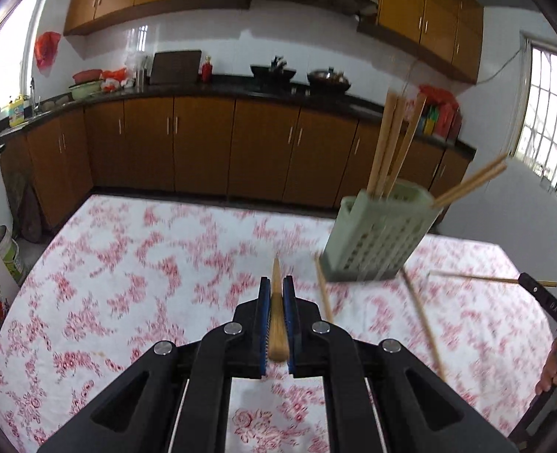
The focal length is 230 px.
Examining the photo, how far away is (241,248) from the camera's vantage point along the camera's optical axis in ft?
1.084

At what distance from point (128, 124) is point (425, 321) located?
1.673m

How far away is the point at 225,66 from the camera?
143.4 centimetres

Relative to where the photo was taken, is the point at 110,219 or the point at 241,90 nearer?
the point at 110,219

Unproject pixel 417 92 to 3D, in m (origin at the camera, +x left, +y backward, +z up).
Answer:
(-1.296, -1.557, 1.249)

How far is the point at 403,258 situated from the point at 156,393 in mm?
343

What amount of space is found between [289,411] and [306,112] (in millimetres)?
1356

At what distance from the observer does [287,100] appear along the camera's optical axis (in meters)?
1.164

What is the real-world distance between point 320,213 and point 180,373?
1.630 metres

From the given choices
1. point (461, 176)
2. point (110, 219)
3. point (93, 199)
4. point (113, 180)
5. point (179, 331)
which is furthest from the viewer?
point (461, 176)

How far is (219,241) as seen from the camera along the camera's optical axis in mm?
332

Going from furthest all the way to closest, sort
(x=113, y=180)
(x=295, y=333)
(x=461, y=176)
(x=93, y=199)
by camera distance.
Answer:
(x=461, y=176) > (x=113, y=180) > (x=93, y=199) > (x=295, y=333)

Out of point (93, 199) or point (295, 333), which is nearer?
point (295, 333)

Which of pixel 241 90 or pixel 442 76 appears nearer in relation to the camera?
pixel 241 90

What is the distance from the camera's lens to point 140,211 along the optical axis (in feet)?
1.157

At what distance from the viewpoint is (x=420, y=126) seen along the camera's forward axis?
5.215 ft

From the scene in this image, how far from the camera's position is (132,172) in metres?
1.346

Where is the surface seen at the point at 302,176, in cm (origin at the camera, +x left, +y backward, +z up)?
(-16.0, -146.7, 33.1)

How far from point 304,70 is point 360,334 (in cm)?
185.7

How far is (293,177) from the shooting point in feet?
4.830

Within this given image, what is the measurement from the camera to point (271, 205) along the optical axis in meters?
1.616

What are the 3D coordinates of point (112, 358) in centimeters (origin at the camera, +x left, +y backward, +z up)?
(17.2, -15.8, -13.7)

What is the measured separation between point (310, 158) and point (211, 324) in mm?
1314
